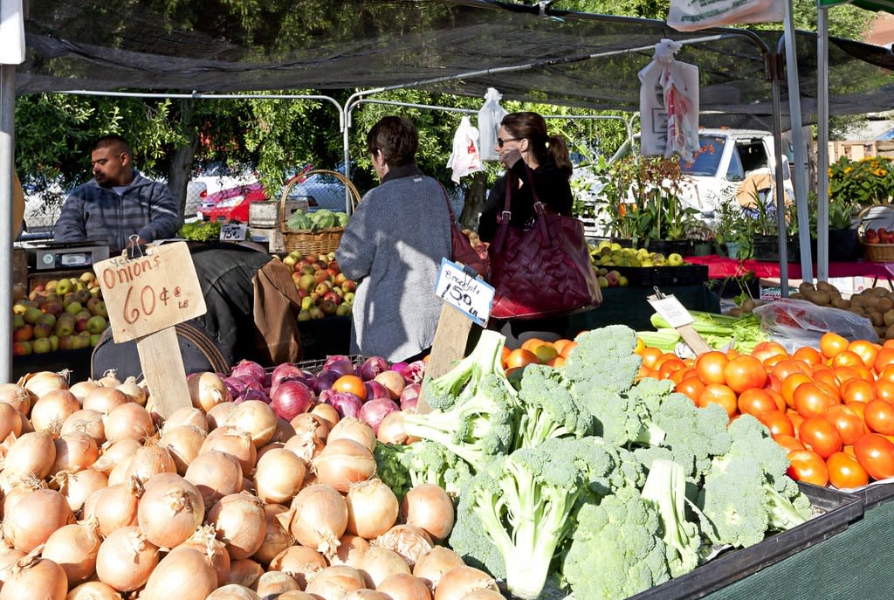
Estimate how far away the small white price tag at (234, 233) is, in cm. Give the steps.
Edges: (220, 232), (247, 233)
Actual span ≈ 22.5 cm
Apparent span = √((247 − 220)² + (233 − 232)²) = 27 px
Focal length ≈ 820 px
Depth = focal length × actual span ÷ apparent span = 820 × 22.5 ÷ 27 = 683.3 cm
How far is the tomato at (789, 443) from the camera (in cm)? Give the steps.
Edges: (773, 436), (805, 448)
Actual span ≈ 9.9 cm
Apparent span = √((805 − 773)² + (448 − 436)²) = 34 px
Depth = focal length × actual span ÷ apparent span = 820 × 9.9 ÷ 34 = 238.8 cm
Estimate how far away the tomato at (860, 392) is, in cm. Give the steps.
Edges: (841, 391), (875, 391)
Actual span ≈ 10.7 cm
Apparent span = 875 − 841 = 34 px
Depth = focal length × actual span ÷ apparent span = 820 × 10.7 ÷ 34 = 258.1 cm
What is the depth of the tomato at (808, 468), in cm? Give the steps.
Edges: (787, 469), (827, 469)
Actual span ≈ 11.0 cm
Apparent span = 827 − 787 = 40 px
Depth = focal length × actual span ÷ apparent span = 820 × 11.0 ÷ 40 = 225.5 cm
